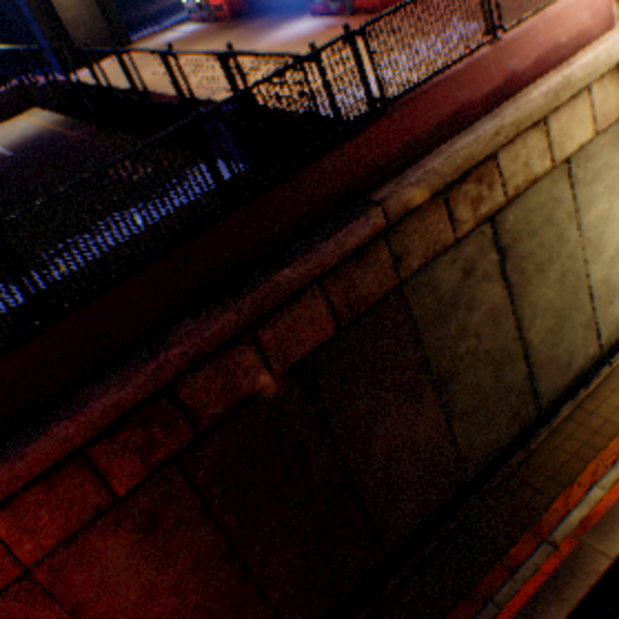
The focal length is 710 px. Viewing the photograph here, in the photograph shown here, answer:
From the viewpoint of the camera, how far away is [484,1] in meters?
10.2

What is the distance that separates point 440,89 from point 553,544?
24.8 feet

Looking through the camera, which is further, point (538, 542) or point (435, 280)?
point (538, 542)

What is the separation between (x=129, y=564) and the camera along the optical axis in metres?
9.37

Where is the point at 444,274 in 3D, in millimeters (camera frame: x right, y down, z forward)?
(2167, -581, 11003)

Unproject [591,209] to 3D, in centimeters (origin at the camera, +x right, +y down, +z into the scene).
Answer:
(523, -186, 1267)

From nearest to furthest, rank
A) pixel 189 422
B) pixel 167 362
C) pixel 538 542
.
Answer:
pixel 167 362, pixel 189 422, pixel 538 542

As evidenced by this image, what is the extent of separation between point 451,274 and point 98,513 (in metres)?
6.08

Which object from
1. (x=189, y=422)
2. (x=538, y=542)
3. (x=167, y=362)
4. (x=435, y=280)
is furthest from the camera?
(x=538, y=542)

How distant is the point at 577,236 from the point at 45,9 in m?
22.5

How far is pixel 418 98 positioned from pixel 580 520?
24.5ft

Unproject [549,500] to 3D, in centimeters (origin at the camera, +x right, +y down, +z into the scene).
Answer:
(426, 332, 1237)

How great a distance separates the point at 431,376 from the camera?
11584 mm

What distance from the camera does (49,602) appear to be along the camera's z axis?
29.1ft

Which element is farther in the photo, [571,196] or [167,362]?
[571,196]

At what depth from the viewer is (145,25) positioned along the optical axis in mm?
35304

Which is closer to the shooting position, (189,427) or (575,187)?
(189,427)

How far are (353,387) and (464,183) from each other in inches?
139

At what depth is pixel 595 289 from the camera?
44.1 feet

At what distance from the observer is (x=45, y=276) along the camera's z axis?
794 centimetres

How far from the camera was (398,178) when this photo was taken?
10050 mm

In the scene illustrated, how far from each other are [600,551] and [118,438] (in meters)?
7.77

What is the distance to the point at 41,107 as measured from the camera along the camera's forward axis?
23.9m
